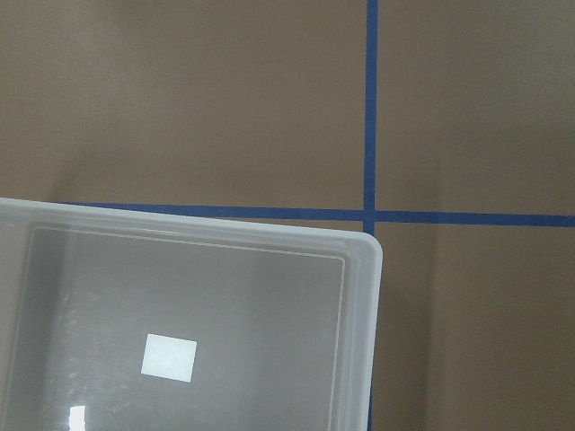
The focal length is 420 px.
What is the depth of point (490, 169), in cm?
36.9
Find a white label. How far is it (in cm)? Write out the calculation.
Pixel: (170, 356)
Opposite edges: (144, 353), (193, 362)
Span in the image = √((193 - 144)² + (362 - 353)²) = 50 px
Real span ≈ 4.4 cm
Depth = focal length × real span / span in the image = 420 × 4.4 / 50 = 37.0 cm
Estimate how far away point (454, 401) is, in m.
0.35
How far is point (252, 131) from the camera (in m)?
0.39
